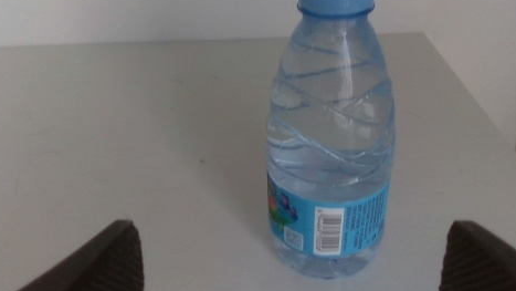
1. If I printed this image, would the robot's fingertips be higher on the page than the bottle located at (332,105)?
no
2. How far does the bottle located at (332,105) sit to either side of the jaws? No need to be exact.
22 mm to the right
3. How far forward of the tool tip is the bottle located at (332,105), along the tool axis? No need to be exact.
approx. 102 mm
